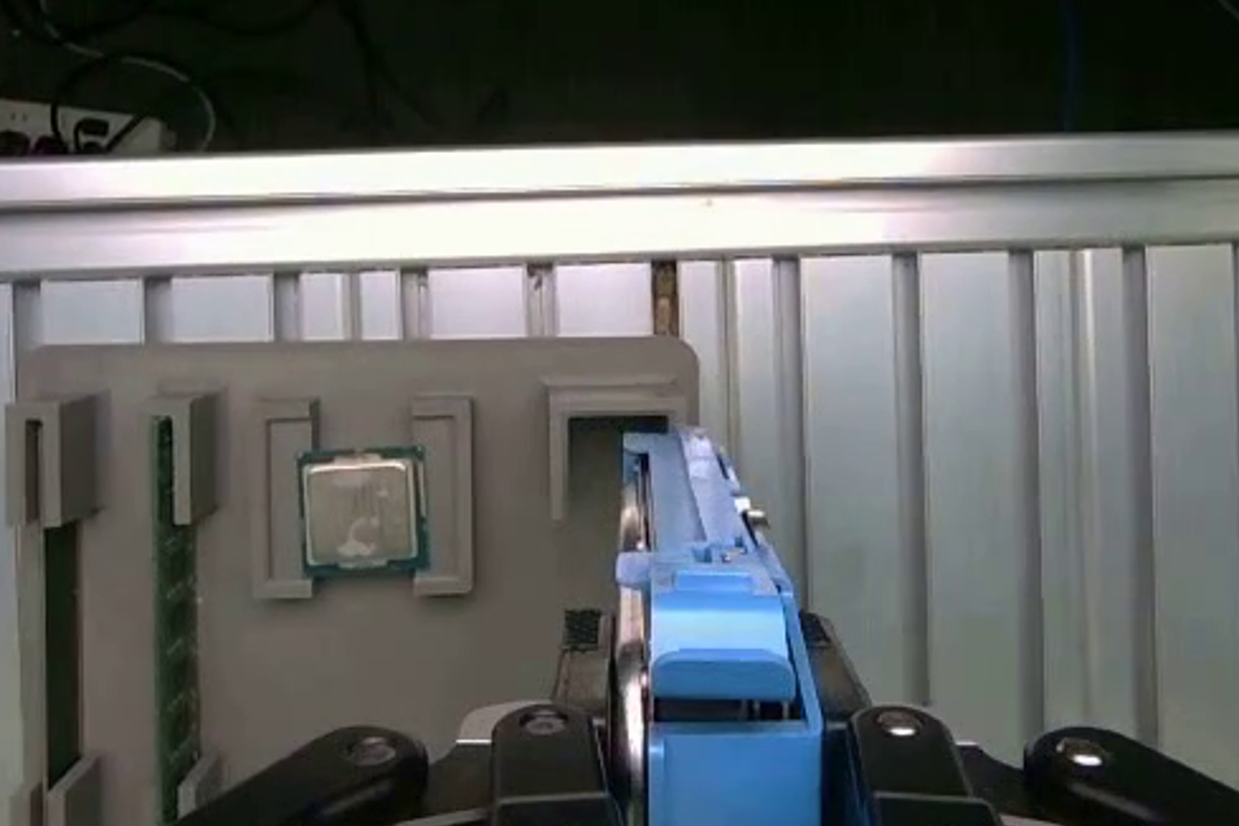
1. Let's figure out how wide the processor chip is. Report lengths in inches.
About 1.4 in.
